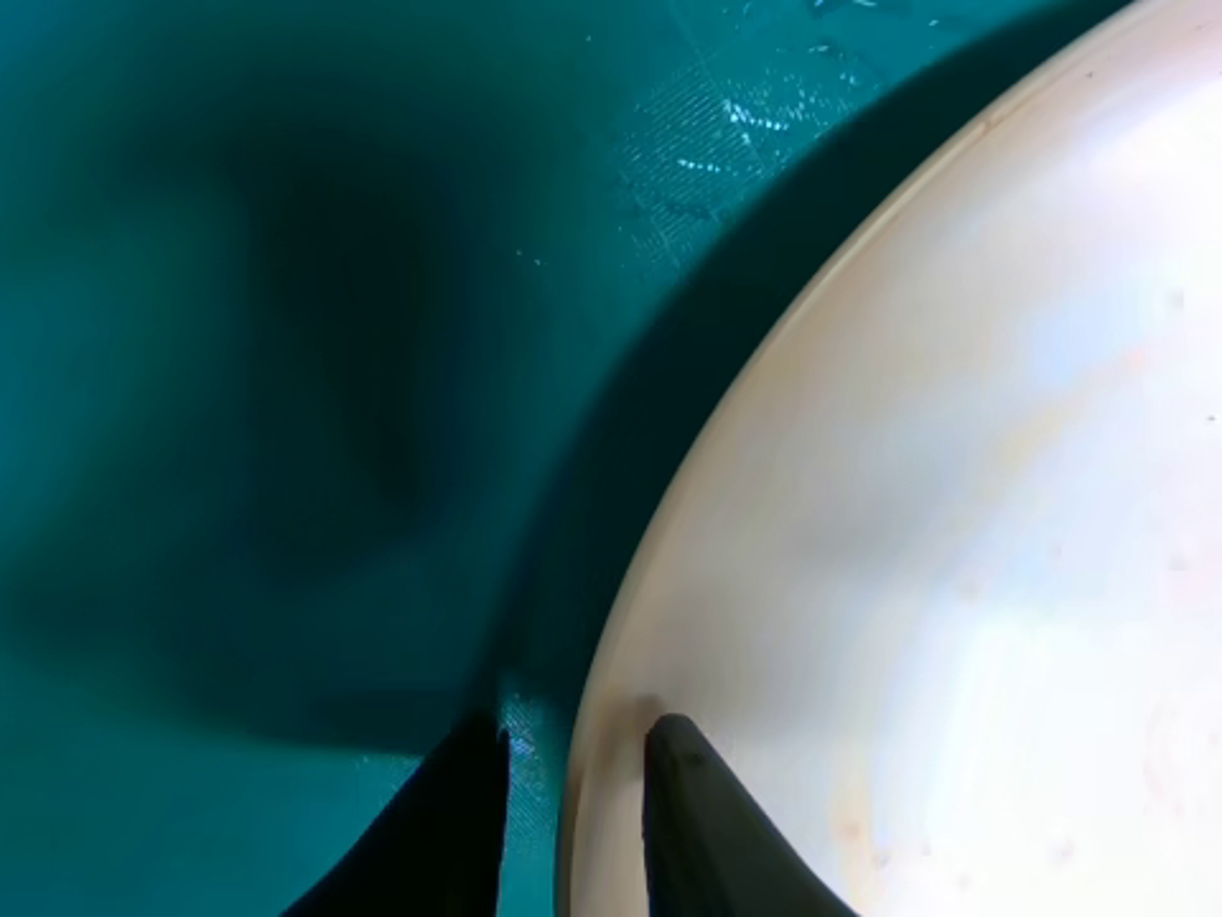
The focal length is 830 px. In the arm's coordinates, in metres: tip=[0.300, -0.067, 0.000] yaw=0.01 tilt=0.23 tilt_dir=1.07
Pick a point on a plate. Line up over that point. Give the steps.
Plate: at (981, 510)
Spot straight below the gripper: (565, 753)
Gap right in the image ≈ 0.049 m
Gap up in the image ≈ 0.027 m
Image right, in the arm's axes = (cos(yaw), sin(yaw)) = (cos(0.01), sin(0.01)) = (1.000, 0.010)
Image up, in the arm's axes = (-sin(yaw), cos(yaw)) = (-0.010, 1.000)
Move = gap right · image right + gap up · image up = 0.049 · (1.000, 0.010) + 0.027 · (-0.010, 1.000) = (0.049, 0.027) m
Target = tip + move = (0.300, -0.067) + (0.049, 0.027) = (0.349, -0.040) m
Length of the move = √(0.049² + 0.027²) = 0.056 m
Lined up already (within 0.02 m)? 0.056 ≥ 0.02, so no
